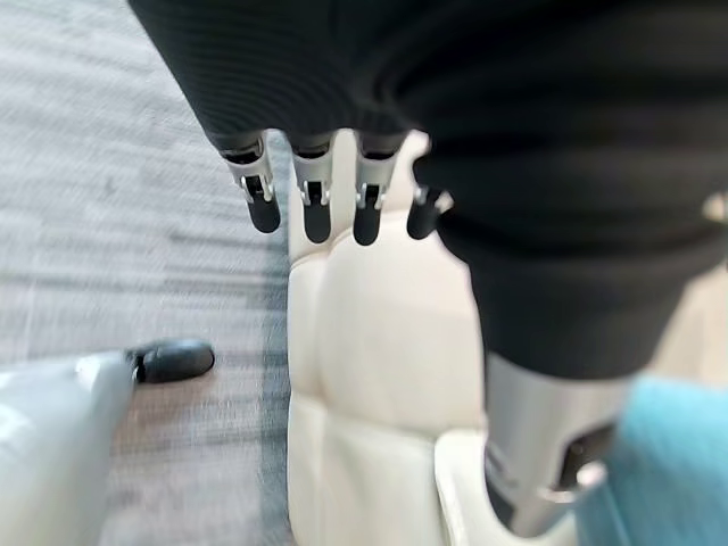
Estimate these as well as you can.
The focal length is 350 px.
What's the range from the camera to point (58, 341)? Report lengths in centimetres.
51.0
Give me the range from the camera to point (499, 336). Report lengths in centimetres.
6.4
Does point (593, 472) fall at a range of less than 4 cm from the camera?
No.
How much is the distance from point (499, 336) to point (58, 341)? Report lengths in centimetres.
65.2
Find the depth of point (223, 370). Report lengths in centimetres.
58.9
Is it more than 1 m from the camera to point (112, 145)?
No.
